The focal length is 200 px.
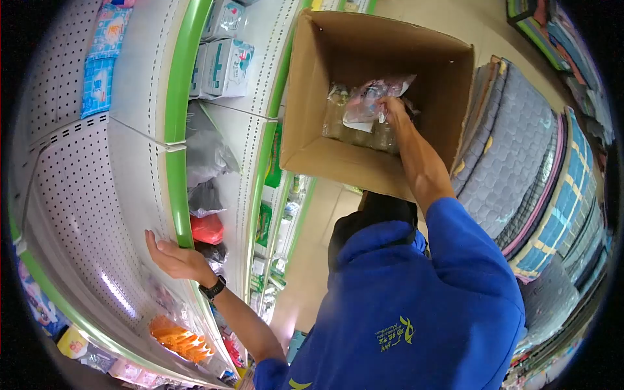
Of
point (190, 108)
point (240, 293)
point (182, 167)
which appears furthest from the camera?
point (240, 293)

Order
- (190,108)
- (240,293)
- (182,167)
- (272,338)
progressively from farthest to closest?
(240,293) → (190,108) → (272,338) → (182,167)

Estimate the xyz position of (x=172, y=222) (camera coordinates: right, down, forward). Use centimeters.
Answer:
(-25.8, 5.6, 28.7)

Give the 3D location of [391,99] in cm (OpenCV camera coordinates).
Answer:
(21.9, -26.8, 50.6)

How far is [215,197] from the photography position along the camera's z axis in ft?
2.068

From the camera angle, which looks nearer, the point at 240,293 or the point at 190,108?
the point at 190,108

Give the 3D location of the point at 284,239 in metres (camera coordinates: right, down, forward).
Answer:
(-0.266, 0.403, 1.655)

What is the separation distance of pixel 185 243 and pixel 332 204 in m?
1.368

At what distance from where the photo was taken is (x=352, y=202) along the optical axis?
58.31 inches

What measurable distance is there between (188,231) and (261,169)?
1.025 ft

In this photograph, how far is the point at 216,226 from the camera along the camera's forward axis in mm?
680

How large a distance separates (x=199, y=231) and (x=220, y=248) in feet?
0.491

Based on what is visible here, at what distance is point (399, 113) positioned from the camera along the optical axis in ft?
1.553

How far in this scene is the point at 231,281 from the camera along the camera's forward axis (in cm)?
92.0

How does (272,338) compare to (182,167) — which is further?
(272,338)

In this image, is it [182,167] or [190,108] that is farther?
[190,108]

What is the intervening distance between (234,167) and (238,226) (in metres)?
0.245

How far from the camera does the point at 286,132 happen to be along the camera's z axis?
45.2 cm

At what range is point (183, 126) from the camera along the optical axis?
8.69 inches

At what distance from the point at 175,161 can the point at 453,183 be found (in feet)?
3.271

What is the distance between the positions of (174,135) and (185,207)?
0.426ft

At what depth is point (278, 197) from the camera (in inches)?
39.53

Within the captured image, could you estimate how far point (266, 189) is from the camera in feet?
3.305
